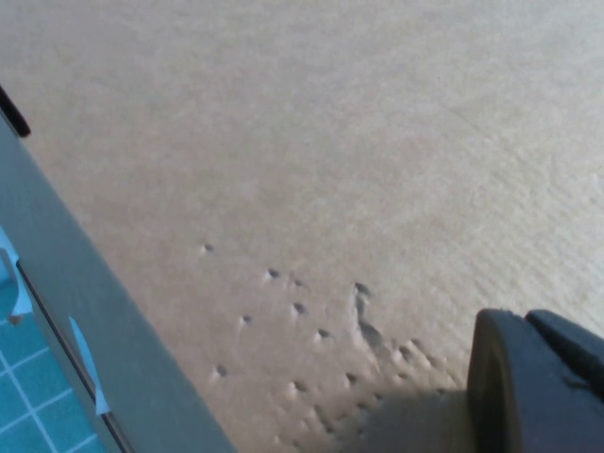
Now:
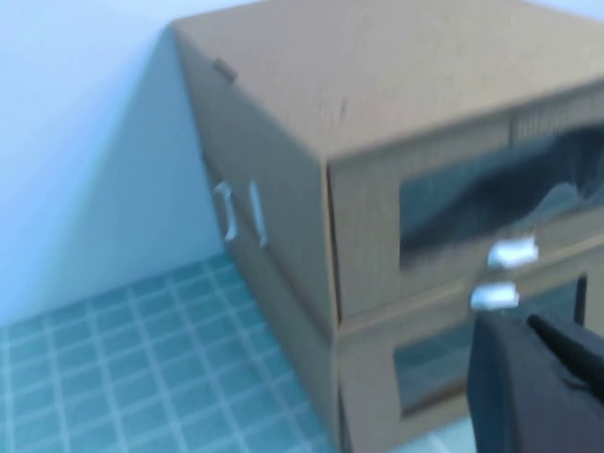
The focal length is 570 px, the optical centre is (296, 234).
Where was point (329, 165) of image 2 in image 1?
out of view
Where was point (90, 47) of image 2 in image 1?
out of view
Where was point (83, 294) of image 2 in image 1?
out of view
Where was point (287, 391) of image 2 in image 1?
out of view
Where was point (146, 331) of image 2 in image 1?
out of view
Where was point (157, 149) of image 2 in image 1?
out of view
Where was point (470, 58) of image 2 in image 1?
[547, 101]
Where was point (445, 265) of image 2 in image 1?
out of view
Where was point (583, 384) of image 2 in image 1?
on the gripper
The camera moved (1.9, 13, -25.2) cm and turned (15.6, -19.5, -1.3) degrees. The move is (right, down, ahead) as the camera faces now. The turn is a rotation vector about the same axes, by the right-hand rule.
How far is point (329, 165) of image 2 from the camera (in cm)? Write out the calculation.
Same point in image 1: out of view, so can't triangulate
Depth by eye: about 31.7 cm
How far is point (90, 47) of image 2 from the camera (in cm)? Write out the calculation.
Same point in image 1: out of view, so can't triangulate
Depth by eye: about 56.0 cm
